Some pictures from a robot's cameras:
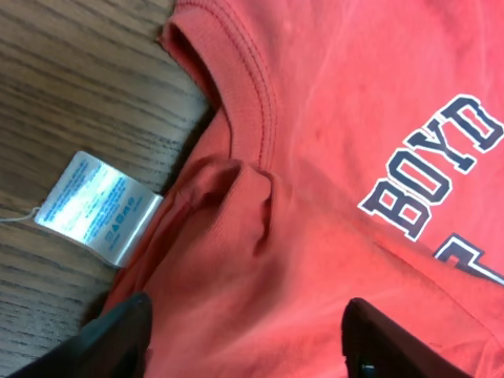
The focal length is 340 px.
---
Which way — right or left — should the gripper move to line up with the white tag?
Left

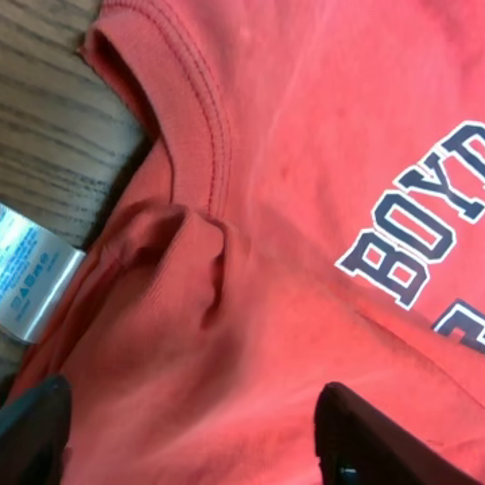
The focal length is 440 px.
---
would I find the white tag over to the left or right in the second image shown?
Left

